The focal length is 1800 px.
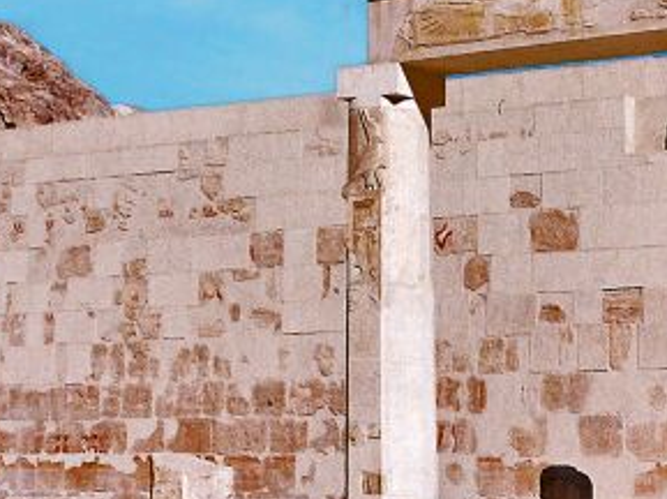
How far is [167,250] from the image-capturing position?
1500 cm

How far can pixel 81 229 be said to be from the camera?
15.5 meters

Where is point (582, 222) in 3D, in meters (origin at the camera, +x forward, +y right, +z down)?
(13.01, 1.81, -0.20)

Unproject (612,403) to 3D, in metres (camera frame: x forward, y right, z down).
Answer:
(12.76, 2.00, 1.10)

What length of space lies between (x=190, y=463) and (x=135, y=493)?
139 inches

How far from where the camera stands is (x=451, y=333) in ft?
44.4

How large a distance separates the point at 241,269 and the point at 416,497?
14.5 feet

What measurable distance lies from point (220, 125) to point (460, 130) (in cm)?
227

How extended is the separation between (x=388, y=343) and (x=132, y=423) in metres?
5.05

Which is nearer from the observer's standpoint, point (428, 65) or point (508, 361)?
point (428, 65)

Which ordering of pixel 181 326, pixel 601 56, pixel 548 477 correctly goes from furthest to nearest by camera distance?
1. pixel 181 326
2. pixel 548 477
3. pixel 601 56

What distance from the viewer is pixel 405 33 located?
10762mm

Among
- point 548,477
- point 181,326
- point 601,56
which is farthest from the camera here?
point 181,326

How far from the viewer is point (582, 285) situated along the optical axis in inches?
511

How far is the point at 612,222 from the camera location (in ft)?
42.3

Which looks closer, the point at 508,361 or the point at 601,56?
the point at 601,56

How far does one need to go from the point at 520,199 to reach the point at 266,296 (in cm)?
235

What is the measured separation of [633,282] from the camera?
12.7 m

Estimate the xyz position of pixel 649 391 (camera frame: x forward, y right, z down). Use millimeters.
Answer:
(12621, 2239, 1006)

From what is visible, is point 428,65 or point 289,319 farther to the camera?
point 289,319

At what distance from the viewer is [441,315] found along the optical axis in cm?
1361

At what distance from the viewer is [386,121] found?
10.7 metres

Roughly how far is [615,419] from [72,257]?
5.20 metres
